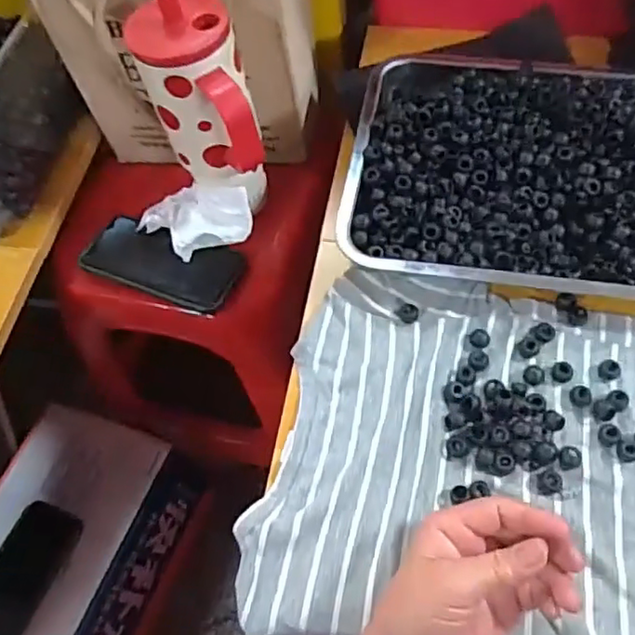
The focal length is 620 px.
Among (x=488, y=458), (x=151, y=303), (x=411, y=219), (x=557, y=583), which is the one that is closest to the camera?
(x=557, y=583)

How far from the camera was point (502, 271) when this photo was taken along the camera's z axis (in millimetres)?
468

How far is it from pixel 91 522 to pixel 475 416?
1.849 feet

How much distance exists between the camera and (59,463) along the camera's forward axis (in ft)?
2.778

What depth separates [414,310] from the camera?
49.3cm

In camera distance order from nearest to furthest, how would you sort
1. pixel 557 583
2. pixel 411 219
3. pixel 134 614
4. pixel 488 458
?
pixel 557 583, pixel 488 458, pixel 411 219, pixel 134 614

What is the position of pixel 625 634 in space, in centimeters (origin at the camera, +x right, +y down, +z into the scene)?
(18.8, 19.3, 37.2)

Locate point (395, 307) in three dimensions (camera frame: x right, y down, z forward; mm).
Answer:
(64, -9, 497)

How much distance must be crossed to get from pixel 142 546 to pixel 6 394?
0.921ft

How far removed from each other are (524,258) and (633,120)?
14.5 centimetres

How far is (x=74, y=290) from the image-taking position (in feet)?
2.197

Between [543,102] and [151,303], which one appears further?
[151,303]

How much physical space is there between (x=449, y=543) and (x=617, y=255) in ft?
0.847

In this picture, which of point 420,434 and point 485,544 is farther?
point 420,434

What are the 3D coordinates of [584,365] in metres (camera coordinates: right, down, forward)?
(0.202, 0.036, 0.458)

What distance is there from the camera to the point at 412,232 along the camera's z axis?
0.500 metres

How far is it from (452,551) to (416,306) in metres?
0.194

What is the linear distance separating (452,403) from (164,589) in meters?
0.620

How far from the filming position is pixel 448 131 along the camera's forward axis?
1.710 feet

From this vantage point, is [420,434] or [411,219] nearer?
[420,434]

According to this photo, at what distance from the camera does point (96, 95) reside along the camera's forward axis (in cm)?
65.4

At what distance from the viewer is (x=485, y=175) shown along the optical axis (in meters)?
0.509

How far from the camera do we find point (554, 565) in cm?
35.4
